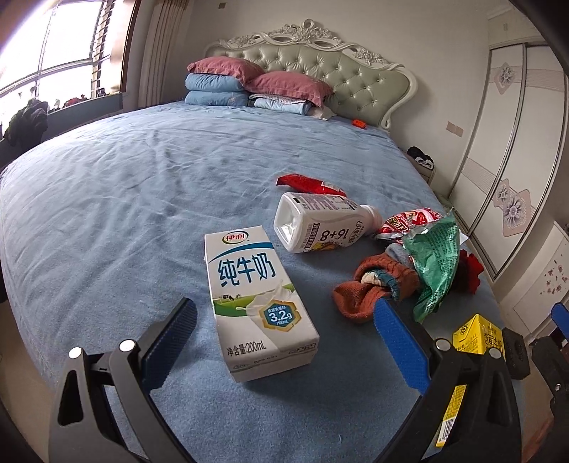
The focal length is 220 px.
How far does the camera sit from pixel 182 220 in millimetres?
240

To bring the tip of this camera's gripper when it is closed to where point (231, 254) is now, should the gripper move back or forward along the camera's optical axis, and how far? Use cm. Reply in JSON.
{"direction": "forward", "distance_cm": 2.5}

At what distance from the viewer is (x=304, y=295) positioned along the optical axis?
0.182 metres

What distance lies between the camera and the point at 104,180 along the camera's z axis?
11.63 inches

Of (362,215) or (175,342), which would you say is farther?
(362,215)

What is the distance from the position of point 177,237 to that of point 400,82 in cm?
210.9

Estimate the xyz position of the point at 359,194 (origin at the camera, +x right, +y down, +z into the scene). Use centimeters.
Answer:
(14.0, -8.3, 39.4)

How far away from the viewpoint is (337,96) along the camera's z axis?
1.614 meters

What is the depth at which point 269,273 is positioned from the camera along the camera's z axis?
14.4cm

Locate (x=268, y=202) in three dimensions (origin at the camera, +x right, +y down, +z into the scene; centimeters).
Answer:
(-2.4, -4.9, 30.2)

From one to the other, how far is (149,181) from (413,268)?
1.296 feet

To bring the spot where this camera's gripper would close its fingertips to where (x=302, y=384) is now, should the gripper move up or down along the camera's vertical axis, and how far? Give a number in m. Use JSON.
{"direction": "down", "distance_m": 0.061}

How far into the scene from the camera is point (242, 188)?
0.327 metres

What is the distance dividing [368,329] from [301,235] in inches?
4.06

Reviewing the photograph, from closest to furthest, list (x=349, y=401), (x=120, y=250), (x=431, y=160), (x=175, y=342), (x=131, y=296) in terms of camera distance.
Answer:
(x=175, y=342), (x=349, y=401), (x=131, y=296), (x=120, y=250), (x=431, y=160)

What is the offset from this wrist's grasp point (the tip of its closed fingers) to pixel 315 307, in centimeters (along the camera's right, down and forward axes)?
(2.5, 2.2, 4.3)

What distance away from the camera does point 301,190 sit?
0.327 m

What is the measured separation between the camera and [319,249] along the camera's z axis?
230 millimetres

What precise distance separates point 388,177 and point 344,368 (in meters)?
0.544

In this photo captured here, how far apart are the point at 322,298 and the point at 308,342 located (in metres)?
0.079

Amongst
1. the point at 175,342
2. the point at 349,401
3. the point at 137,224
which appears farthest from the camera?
the point at 137,224

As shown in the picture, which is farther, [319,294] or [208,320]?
[319,294]

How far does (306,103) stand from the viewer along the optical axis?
4.496 ft

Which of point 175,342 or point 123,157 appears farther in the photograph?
point 123,157

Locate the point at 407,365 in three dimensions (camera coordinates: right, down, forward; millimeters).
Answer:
(50, 52, 68)

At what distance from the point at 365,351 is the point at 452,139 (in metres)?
2.372

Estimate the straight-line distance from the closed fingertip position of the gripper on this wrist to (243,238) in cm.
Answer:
6.3
